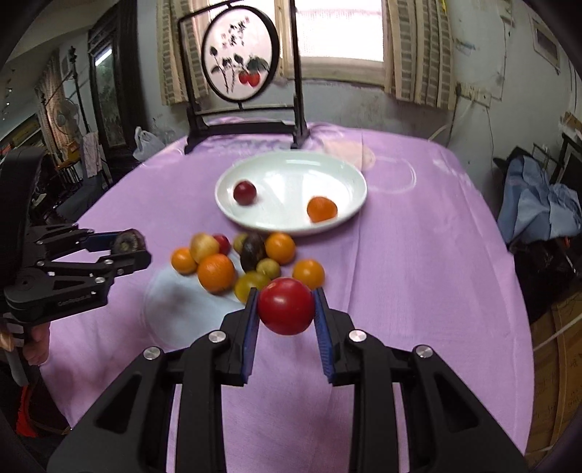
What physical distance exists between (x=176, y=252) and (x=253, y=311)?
8.51 inches

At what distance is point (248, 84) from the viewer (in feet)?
1.557

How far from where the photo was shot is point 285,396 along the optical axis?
165 millimetres

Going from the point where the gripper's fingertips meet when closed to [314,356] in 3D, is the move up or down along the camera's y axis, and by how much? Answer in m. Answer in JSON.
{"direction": "down", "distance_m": 0.077}

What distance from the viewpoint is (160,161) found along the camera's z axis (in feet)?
1.805

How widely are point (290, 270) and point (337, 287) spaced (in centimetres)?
6.2

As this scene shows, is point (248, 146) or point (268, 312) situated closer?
point (268, 312)

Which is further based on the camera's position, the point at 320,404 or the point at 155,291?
the point at 155,291

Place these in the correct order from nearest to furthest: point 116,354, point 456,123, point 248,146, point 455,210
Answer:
point 116,354, point 455,210, point 248,146, point 456,123

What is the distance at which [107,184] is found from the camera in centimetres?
156.7

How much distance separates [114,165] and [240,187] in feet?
6.187

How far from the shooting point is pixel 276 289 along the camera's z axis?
0.348ft

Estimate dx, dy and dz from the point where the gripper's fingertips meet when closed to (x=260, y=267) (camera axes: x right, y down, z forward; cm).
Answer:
(-3.3, -0.3, 12.5)

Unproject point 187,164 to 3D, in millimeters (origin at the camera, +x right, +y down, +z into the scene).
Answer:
(-263, -190, 519)

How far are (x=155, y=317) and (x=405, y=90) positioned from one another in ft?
3.349

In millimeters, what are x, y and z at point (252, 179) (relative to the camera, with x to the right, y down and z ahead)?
(-71, -115, 426)

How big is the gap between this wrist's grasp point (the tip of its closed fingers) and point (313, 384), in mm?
108

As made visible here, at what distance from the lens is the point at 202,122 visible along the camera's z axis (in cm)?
62.8

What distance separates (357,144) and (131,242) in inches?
20.38

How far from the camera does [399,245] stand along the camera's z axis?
28.1 cm

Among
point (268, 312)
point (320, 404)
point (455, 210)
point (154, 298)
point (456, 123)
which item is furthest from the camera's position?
point (456, 123)

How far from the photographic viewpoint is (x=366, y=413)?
40 millimetres

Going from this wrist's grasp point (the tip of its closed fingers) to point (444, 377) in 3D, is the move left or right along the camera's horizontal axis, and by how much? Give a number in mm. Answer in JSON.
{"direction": "right", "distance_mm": 48}

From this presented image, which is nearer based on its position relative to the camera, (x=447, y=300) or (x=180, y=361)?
(x=180, y=361)

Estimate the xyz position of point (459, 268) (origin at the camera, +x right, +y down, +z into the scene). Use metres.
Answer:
(0.235, 0.043, 0.239)

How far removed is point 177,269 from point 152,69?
1653 millimetres

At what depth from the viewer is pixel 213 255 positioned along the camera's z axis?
0.248 m
